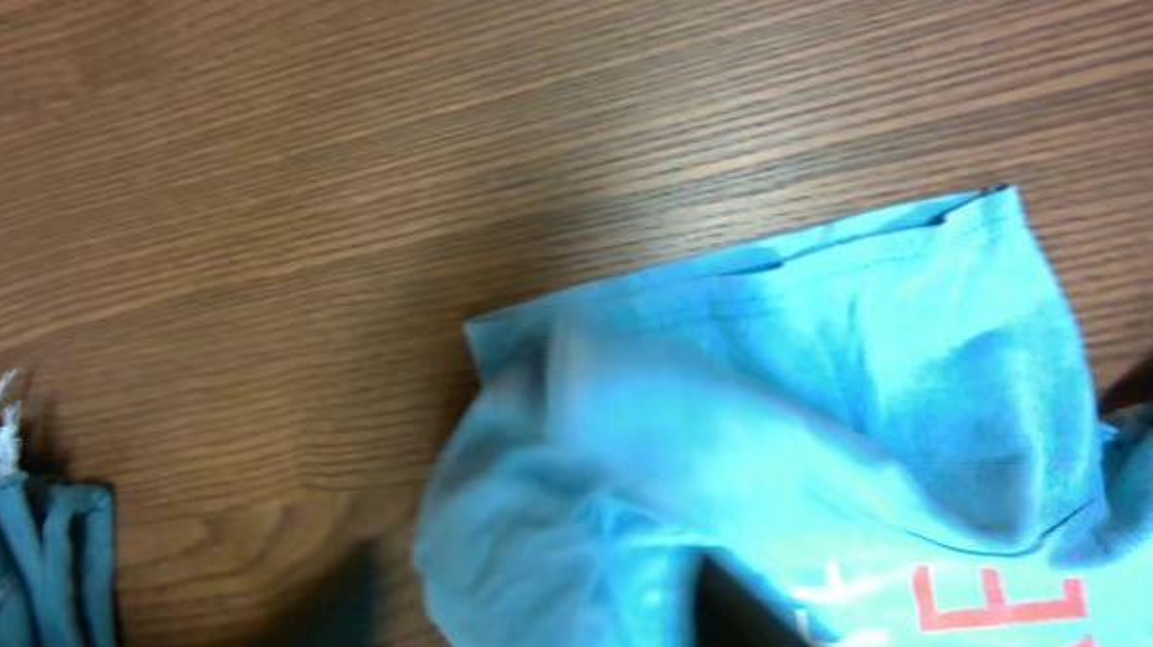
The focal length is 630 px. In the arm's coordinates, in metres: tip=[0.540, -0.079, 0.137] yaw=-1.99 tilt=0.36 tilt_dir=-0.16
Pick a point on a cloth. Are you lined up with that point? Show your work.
Cloth: at (795, 405)
Spot straight below the gripper: (572, 399)
Offset right in the image ≈ 0.078 m
Offset up in the image ≈ 0.003 m
Image right, in the arm's axes = (cos(yaw), sin(yaw)) = (cos(-1.99), sin(-1.99)) = (-0.407, -0.913)
Image up, in the arm's axes = (-sin(yaw), cos(yaw)) = (0.913, -0.407)
Move = offset right × image right + offset up × image up = 0.078 × (-0.407, -0.913) + 0.003 × (0.913, -0.407) = (-0.029, -0.072) m
Goal = tip + move = (0.540, -0.079) + (-0.029, -0.072) = (0.511, -0.151) m
Length of the move = √((-0.029)² + (-0.072)²) = 0.078 m
Lined up (within 0.02 m)? 0.078 ≥ 0.02, so no
